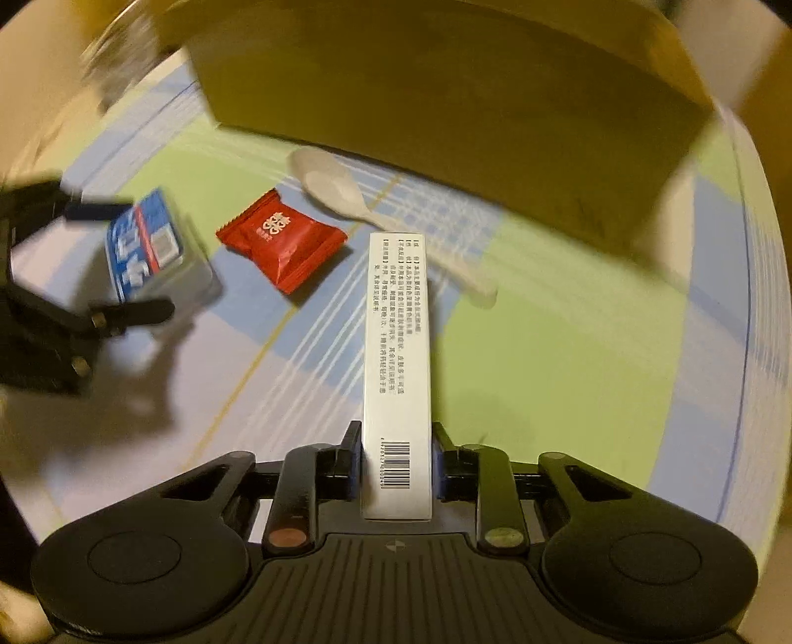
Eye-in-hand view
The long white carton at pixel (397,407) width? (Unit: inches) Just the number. 0.9
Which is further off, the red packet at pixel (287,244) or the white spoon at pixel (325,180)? white spoon
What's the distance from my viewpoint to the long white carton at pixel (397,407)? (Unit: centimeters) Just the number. 12.7
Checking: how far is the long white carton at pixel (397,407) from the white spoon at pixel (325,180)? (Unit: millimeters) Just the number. 171
